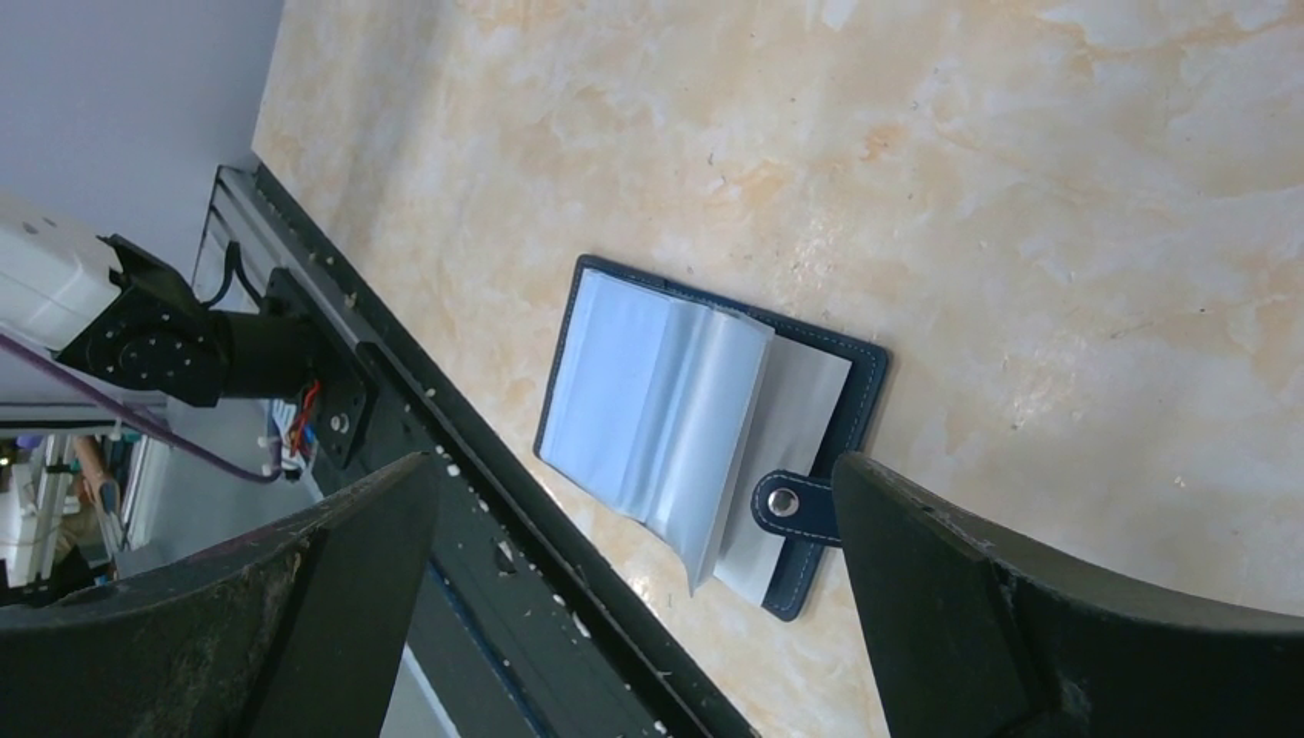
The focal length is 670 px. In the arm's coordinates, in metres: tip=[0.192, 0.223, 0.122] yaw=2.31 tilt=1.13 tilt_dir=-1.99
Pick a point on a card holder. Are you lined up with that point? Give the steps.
Card holder: pixel (849, 423)
Where the gripper would land, going straight down: (842, 457)
Offset right in the image ~ 0.005 m
Offset up in the image ~ 0.012 m
Image right, in the arm's axes = (cos(yaw), sin(yaw)) = (cos(2.31), sin(2.31)) = (-0.674, 0.739)
Image up, in the arm's axes = (-sin(yaw), cos(yaw)) = (-0.739, -0.674)
Move = offset right * image right + offset up * image up = 0.005 * (-0.674, 0.739) + 0.012 * (-0.739, -0.674) = (-0.012, -0.004) m
Goal = tip + move = (0.192, 0.223) + (-0.012, -0.004) = (0.180, 0.219) m
Length of the move = sqrt((-0.012)**2 + (-0.004)**2) = 0.013 m
Lined up (within 0.02 m)? 0.013 < 0.02, so yes
